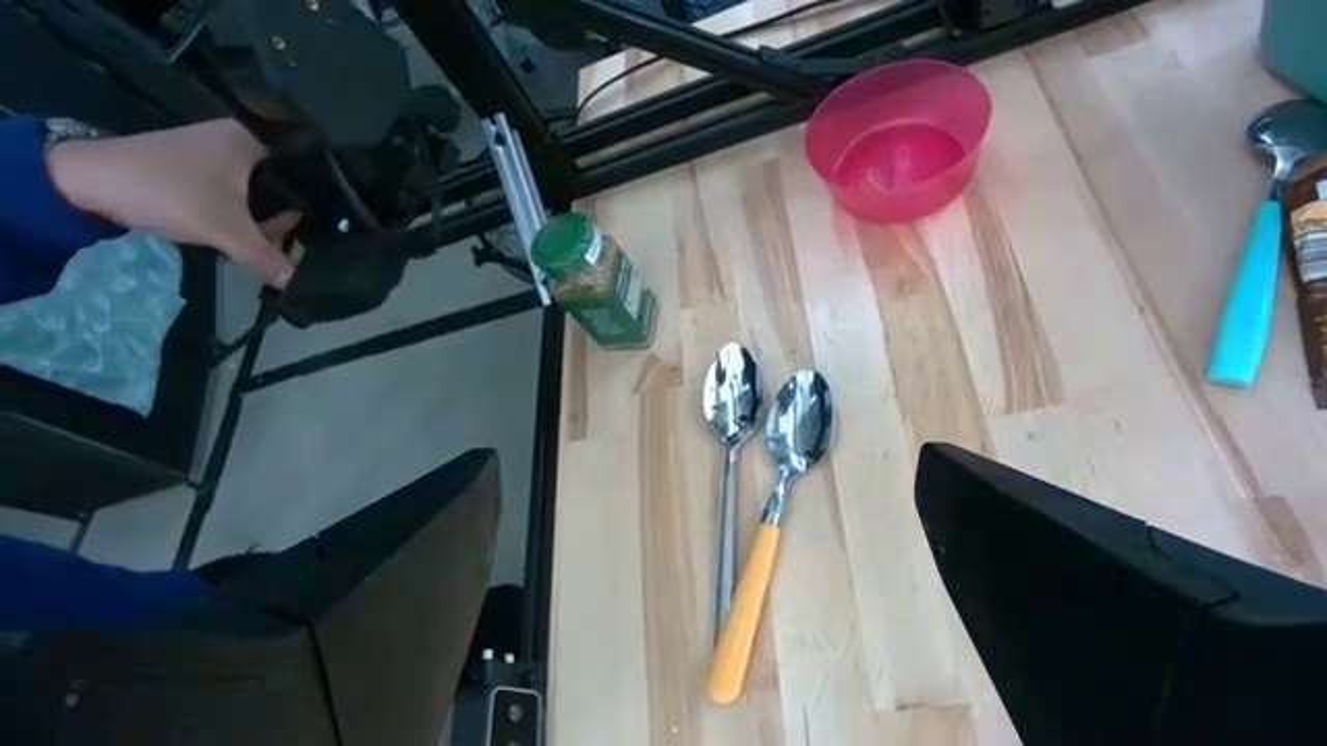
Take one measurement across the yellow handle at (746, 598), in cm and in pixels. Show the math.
True size ≈ 9.6 cm
Opposite edges: (720, 704), (765, 525)
Size in pixels = √((765 - 720)² + (704 - 525)²) = 185 px
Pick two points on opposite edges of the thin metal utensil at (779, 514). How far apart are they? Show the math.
True size ≈ 18.3 cm
Opposite edges: (739, 695), (811, 372)
Size in pixels = √((811 - 739)² + (695 - 372)²) = 331 px
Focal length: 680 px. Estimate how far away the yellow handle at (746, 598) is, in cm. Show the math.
Distance = focal length · true size / size in pixels = 680 · 9.6 / 185 = 35.3 cm
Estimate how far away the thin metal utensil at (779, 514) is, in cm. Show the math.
Distance = focal length · true size / size in pixels = 680 · 18.3 / 331 = 37.6 cm
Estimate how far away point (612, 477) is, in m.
0.452
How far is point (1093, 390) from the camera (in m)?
0.358
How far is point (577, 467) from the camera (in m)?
0.467
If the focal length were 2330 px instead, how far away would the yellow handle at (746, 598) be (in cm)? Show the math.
Distance = focal length · true size / size in pixels = 2330 · 9.6 / 185 = 120.9 cm
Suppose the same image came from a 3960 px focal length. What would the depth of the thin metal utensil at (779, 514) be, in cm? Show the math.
Distance = focal length · true size / size in pixels = 3960 · 18.3 / 331 = 218.9 cm
